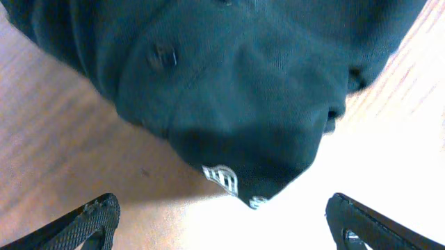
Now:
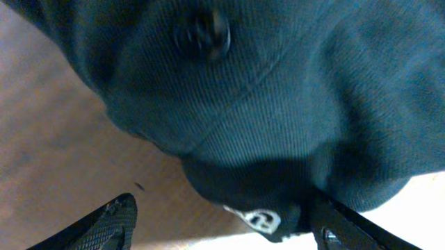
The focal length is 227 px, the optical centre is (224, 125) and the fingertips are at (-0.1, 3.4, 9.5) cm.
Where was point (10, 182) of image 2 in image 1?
[53, 178]
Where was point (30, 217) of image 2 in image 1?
[69, 201]
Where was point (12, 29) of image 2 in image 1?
[50, 70]
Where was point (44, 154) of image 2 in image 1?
[76, 156]
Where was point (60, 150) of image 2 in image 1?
[87, 153]
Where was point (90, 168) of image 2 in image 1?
[109, 163]
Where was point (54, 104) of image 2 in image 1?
[81, 121]
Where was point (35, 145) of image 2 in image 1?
[69, 150]
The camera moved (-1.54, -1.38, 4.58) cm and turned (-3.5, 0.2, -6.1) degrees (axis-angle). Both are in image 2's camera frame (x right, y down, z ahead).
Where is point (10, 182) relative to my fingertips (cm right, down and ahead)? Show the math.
Match in image 1: (53, 178)
Lens distortion: small
With the camera's turn undone = (53, 178) rotated by (3.5, -0.2, 6.1) degrees = (50, 145)
Disparity in x = 50 - 10 = 40 px
Pixels from centre = 50 - 224 = -174 px
Depth = (focal length * move right - pixels from centre * move ahead) / disparity = (227 * (-1.54) - (-174) * 4.58) / 40 = (-349.58 - (-796.92)) / 40 = 447.34 / 40 = 11.2 cm
Right of the camera ≈ -10.7 cm
Down from the camera ≈ 2.9 cm
Offset = (right, down, depth) - fingertips = (-10.7, 2.9, 11.2) - (-0.1, 3.4, 9.5) = (-10.6, -0.5, 1.7) cm
Is that point where the fingertips would close? no
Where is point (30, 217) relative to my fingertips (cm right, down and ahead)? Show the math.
Match in image 1: (69, 201)
Lens distortion: small
With the camera's turn undone = (69, 201) rotated by (3.5, -0.2, 6.1) degrees = (64, 169)
Disparity in y = 169 - 217 = -48 px
Pixels from centre = 169 - 125 = 44 px
Depth = (focal length * move down - pixels from centre * move ahead) / disparity = (227 * (-1.38) - 44 * 4.58) / (-48) = (-313.26 - 201.52) / (-48) = -514.78 / (-48) = 10.7 cm
Right of the camera ≈ -9.3 cm
Down from the camera ≈ 4.4 cm
Offset = (right, down, depth) - fingertips = (-9.3, 4.4, 10.7) - (-0.1, 3.4, 9.5) = (-9.2, 1.0, 1.2) cm
Is that point where the fingertips would close? no
